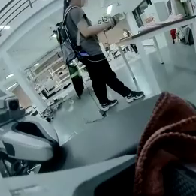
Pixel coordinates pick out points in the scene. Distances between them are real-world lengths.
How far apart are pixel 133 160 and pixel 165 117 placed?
0.149 feet

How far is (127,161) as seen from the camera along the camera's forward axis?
0.08 metres

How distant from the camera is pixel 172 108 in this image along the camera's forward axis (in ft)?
0.26

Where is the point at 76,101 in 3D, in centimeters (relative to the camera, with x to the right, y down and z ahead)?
(-52.4, 8.8, 294.1)

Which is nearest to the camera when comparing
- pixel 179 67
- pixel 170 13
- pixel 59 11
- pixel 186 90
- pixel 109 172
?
pixel 109 172

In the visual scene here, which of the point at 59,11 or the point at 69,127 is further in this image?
the point at 59,11

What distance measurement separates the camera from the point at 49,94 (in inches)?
165.17

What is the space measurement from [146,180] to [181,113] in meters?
0.07

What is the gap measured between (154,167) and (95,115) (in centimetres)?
172.3

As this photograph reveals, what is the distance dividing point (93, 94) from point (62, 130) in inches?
39.11

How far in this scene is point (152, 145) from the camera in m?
0.07

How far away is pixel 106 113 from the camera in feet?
5.36

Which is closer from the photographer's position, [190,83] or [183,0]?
[190,83]

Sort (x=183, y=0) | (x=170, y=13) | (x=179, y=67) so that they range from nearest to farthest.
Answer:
(x=179, y=67) → (x=183, y=0) → (x=170, y=13)

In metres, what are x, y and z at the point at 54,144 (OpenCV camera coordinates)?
(-0.060, 0.059, 0.154)

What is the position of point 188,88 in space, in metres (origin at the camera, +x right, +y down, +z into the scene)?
(0.972, -0.122, 0.984)

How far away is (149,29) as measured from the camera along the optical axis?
801 mm

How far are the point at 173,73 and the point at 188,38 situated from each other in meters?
1.65

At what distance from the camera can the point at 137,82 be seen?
1.84 meters

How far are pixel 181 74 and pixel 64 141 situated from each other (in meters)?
1.94

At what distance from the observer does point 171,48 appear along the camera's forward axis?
2.50 metres

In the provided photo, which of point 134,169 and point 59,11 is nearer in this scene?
point 134,169

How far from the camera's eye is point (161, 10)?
286.0 cm
